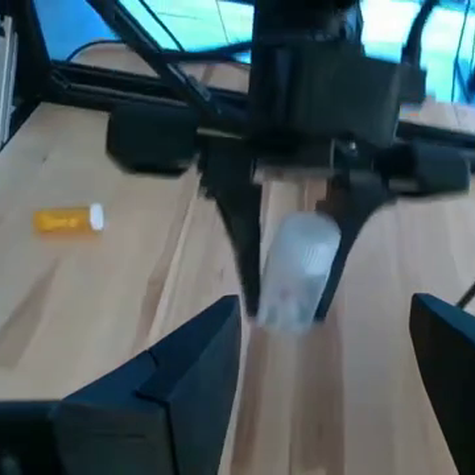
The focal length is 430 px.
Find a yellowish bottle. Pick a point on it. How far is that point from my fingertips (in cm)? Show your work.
Where the fingertips would meet: at (334, 311), depth ~ 10.9 cm
Yellowish bottle: at (77, 219), depth ~ 42.6 cm
Forward = object depth - fingertip depth = 42.6 - 10.9 = 31.7 cm
Right of the fingertips ~ -22.6 cm
Down from the fingertips ~ -3.8 cm
Total distance = sqrt(forward**2 + right**2 + down**2) = sqrt(31.7**2 + (-22.6)**2 + (-3.8)**2) = 39.1 cm
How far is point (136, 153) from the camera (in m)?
0.178
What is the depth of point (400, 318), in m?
0.426
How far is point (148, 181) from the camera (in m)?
0.490
